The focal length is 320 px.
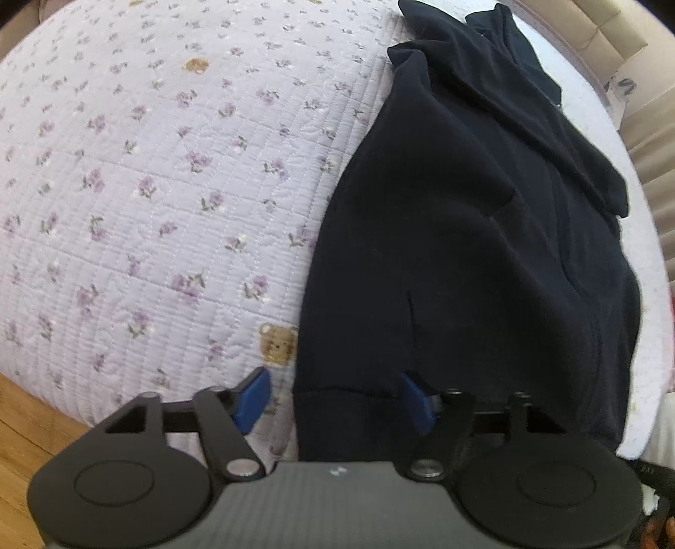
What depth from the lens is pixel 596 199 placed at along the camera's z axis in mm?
341

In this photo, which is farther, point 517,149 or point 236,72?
point 517,149

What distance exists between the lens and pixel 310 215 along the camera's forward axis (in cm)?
18.8

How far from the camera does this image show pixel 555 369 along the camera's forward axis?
18.5 centimetres

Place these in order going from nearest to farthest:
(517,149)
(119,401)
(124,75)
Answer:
(119,401), (124,75), (517,149)

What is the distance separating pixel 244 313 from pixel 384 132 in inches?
5.68

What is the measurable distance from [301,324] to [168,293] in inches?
2.92

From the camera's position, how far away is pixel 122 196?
0.147m

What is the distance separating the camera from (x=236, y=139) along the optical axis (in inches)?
7.07

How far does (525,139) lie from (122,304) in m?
0.416

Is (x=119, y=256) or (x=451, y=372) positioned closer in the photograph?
(x=119, y=256)

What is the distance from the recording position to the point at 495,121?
0.871 ft

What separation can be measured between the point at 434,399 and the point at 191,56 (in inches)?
11.29

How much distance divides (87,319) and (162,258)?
0.056 meters

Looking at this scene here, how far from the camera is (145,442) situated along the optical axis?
6.0 centimetres

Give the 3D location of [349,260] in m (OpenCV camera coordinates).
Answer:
(0.008, -0.021, 0.179)

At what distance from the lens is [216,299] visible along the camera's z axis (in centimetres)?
15.9

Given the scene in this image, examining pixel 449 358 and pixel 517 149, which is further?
pixel 517 149

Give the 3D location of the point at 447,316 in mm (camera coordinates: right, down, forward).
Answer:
(70, 11, 189)

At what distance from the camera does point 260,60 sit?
199 millimetres

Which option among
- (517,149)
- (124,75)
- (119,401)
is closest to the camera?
(119,401)

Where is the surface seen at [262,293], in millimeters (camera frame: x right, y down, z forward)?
(-40, -2, 168)

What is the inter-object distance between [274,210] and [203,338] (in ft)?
0.279
